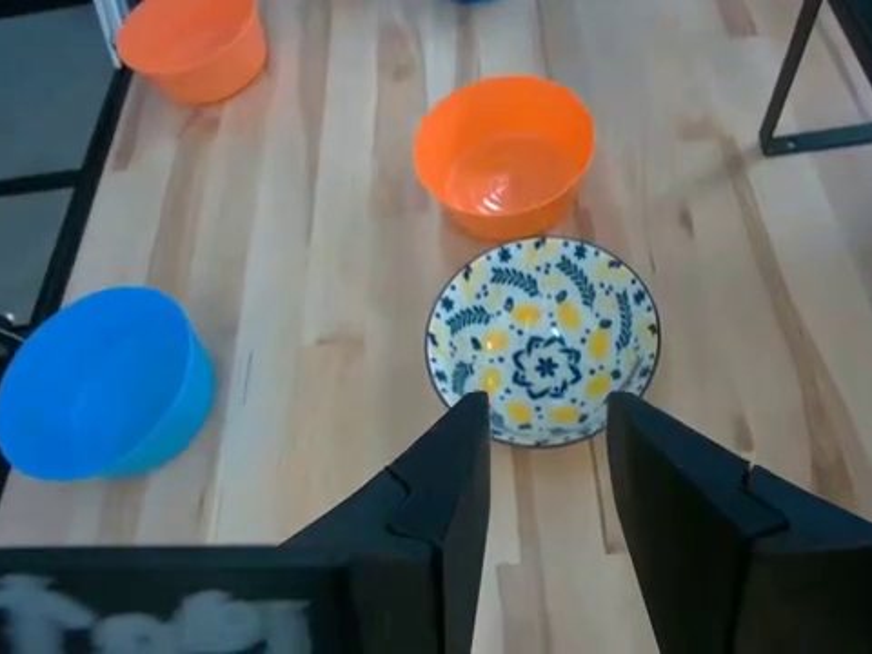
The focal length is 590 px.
forward distance from the gripper tips along the gripper's pointing direction to the bright blue mini bowl at (106,387) (centimetres):
24.5
side shift to align with the bright blue mini bowl at (106,387) (centimetres; positive means right):
-27.0
end effector approach distance the patterned bowl at (542,320) (centimetres):
23.6
